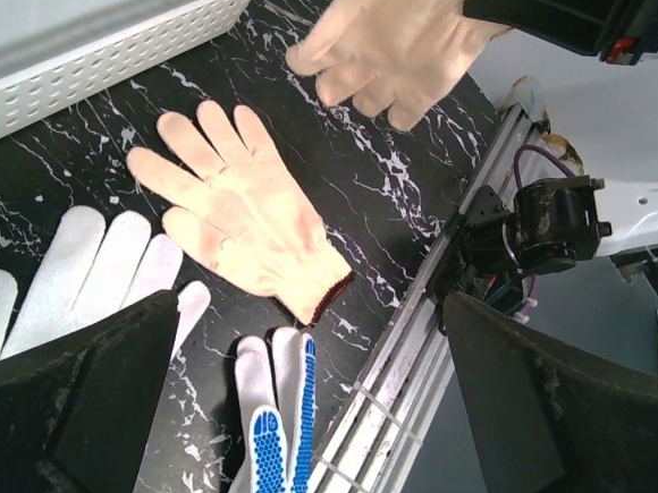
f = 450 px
Question: For the log: distance between pixel [466, 43] and pixel [568, 357]? Measure in cm. Just the number.
Answer: 25.9

Question: For the log: distance between pixel [496, 320] and pixel [209, 178]? Measure in cm. Just the number.
Answer: 30.1

Question: For the log: distance between pixel [656, 433] and pixel [397, 181]? Measure in cm. Just the number.
Answer: 46.0

Question: What's the range from the camera to pixel [506, 121]? Measure in cm. Just the number.
Answer: 67.3

Question: Checking: how far is pixel [496, 320] from my camera right now? Measure in cm. Just the number.
Answer: 11.4

Question: Depth reading at pixel [466, 43]? Measure in cm. Just the number.
Answer: 29.2

Question: Pixel [209, 178] is how far from the camera? Measure in cm. Just the number.
Answer: 36.9

